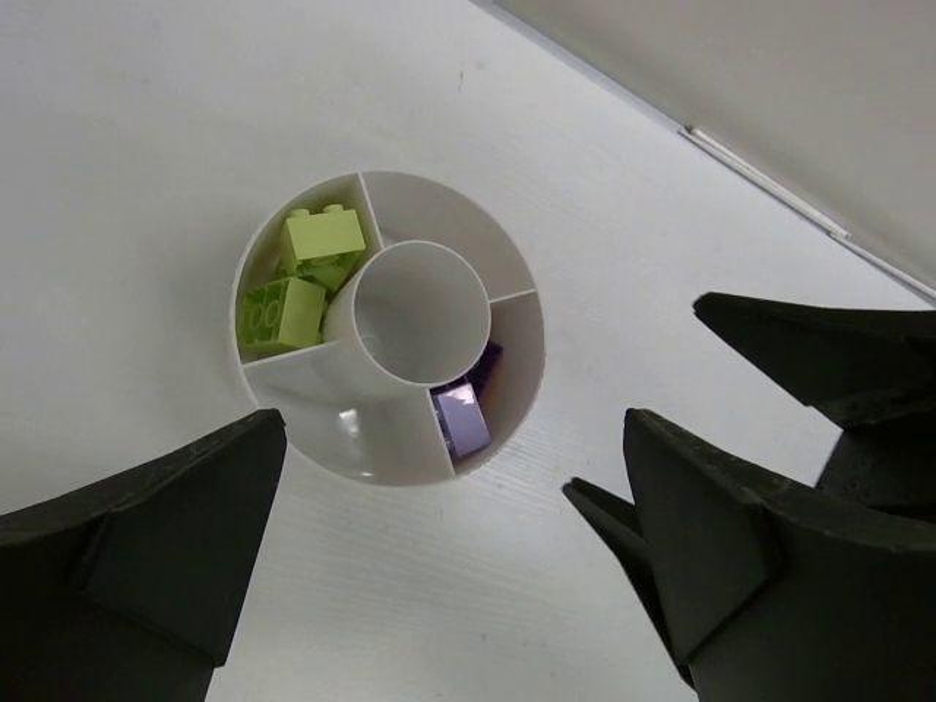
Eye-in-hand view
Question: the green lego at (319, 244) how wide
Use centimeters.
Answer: Around 3.5cm, I'd say.

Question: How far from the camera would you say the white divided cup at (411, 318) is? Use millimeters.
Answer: Around 314mm.

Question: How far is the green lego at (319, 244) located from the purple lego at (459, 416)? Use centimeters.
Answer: About 10.2cm, straight-line.

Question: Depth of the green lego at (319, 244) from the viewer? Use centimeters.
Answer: Its depth is about 25.2cm.

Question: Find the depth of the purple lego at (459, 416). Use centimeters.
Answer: Somewhere near 27.7cm.

